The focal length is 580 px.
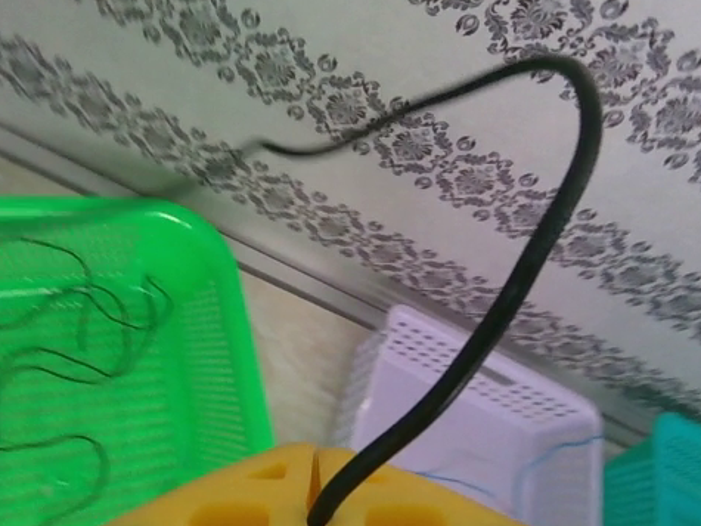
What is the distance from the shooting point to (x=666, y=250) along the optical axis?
0.491 m

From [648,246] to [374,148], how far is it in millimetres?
239

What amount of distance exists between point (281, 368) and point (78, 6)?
1.128 feet

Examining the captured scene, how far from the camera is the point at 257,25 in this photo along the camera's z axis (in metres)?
0.392

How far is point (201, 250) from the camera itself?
452mm

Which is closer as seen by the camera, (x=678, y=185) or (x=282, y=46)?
(x=282, y=46)

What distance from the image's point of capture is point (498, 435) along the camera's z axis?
0.632m

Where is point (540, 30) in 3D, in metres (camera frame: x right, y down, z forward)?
(0.115, -0.140, 0.357)

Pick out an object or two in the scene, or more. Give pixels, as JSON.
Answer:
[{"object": "dark cable", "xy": [506, 296]}]

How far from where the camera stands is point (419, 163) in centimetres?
46.7

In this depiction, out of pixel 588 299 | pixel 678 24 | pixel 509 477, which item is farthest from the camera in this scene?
pixel 509 477

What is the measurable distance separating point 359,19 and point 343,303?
0.315 metres

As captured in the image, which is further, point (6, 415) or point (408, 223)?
point (408, 223)

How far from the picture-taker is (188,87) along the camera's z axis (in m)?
0.450

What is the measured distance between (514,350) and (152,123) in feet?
1.504

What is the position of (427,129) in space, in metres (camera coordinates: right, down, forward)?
(0.057, -0.099, 0.436)

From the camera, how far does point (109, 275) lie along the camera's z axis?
484 mm

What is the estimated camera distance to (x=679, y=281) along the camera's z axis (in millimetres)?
519
